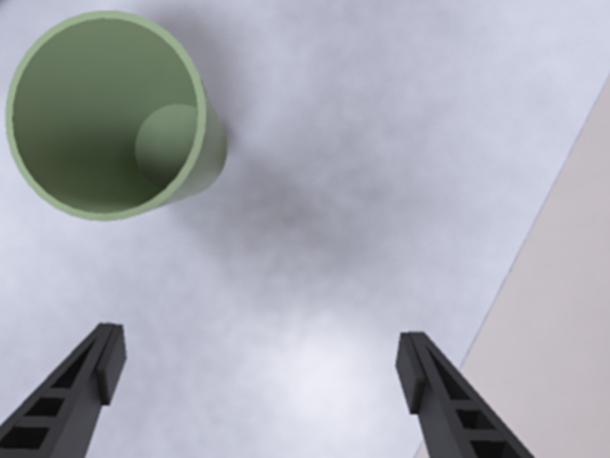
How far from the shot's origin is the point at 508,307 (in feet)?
3.799

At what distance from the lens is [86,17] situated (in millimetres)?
204

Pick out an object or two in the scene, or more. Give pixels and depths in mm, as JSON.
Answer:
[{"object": "cup", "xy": [111, 119], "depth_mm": 279}]

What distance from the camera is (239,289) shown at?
0.315 m

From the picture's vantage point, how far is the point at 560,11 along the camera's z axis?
0.997 ft

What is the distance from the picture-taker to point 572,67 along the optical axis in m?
0.304

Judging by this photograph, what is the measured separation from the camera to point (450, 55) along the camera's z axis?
307 millimetres

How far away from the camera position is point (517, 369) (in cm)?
116.1

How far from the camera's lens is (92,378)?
0.105m
